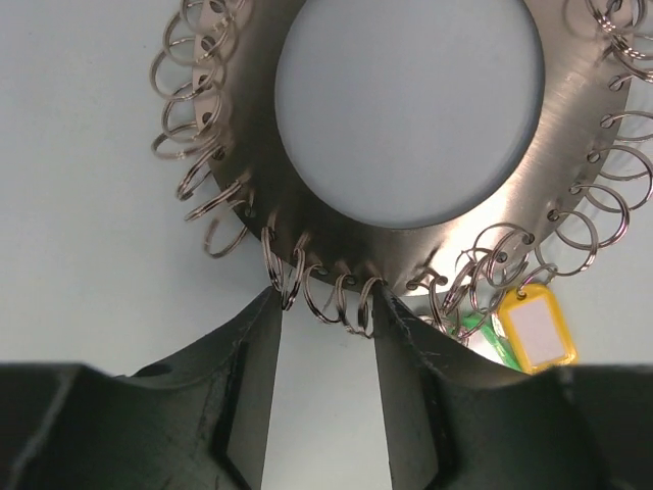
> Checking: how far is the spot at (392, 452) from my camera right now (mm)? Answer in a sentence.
The spot at (392, 452) sits 109 millimetres from the camera.
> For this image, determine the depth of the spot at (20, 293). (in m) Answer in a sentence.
From the viewpoint of this photo, the spot at (20, 293) is 0.157 metres away.
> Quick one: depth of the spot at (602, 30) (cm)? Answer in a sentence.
Relative to the camera, the spot at (602, 30) sits at a depth of 12.6 centimetres.
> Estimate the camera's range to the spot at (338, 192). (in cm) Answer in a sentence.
The z-distance from the camera to the spot at (338, 192) is 14.3 centimetres.
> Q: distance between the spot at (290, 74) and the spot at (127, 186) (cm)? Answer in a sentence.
The 3D distance between the spot at (290, 74) and the spot at (127, 186) comes to 7.0 centimetres.
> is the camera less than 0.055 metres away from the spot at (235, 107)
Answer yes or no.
No
